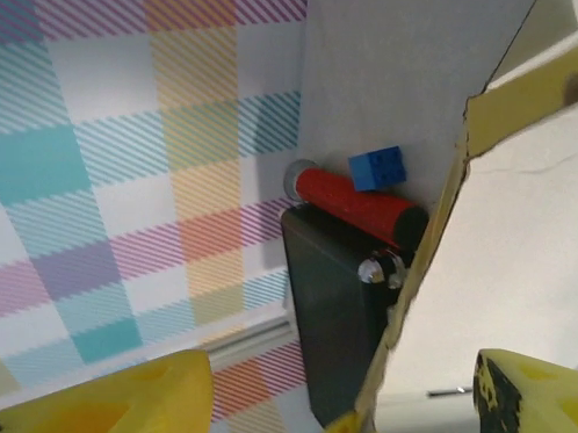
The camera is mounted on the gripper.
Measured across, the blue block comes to 0.032 m.
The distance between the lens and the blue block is 0.385 m.
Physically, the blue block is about 0.048 m in length.
